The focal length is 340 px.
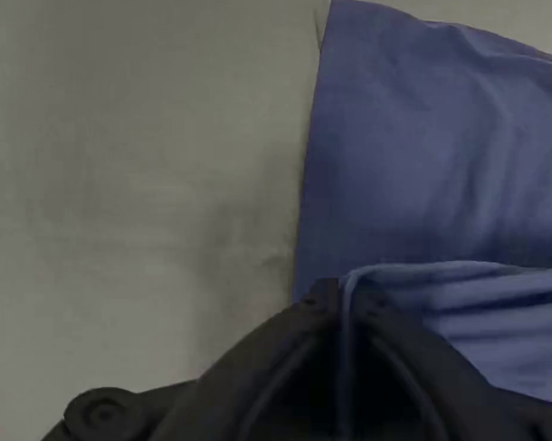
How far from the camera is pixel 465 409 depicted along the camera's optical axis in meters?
0.054

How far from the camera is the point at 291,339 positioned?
86 millimetres

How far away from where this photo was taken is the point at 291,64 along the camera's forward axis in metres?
0.240

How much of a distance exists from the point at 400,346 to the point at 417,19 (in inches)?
10.68

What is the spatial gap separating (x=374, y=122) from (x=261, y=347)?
0.568 ft

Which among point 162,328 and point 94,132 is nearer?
point 162,328

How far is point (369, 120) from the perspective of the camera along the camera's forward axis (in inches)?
8.23

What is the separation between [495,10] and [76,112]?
0.438 m

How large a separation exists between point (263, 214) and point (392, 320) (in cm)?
12.1

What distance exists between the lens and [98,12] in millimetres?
287

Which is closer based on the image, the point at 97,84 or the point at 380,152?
the point at 380,152

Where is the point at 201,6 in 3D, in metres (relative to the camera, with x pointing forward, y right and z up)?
(0.277, -0.082, 0.200)

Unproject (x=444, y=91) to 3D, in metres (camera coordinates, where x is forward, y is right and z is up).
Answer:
(0.208, 0.121, 0.092)

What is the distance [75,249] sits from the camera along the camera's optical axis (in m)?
0.199

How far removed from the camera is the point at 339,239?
0.186m

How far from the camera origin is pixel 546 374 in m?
0.138

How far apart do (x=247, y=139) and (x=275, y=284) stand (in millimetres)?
96

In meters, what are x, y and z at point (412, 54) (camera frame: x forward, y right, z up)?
(0.221, 0.103, 0.127)

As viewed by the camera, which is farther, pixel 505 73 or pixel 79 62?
pixel 79 62

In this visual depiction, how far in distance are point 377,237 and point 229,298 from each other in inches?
3.48

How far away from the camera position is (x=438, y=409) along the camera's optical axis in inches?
2.26
